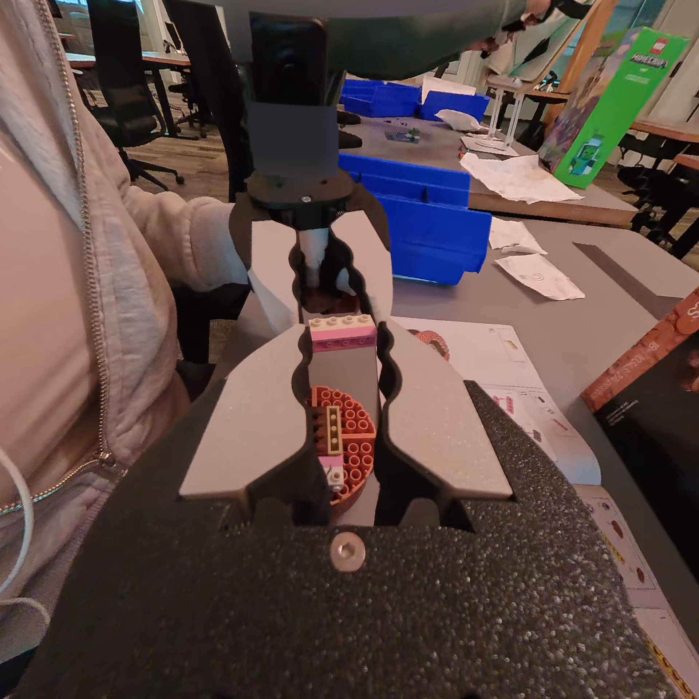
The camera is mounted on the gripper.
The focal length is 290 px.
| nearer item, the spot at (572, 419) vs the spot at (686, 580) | the spot at (686, 580) |
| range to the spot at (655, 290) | 47.4 cm |
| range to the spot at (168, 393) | 25.7 cm |
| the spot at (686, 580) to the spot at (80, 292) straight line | 42.3 cm |
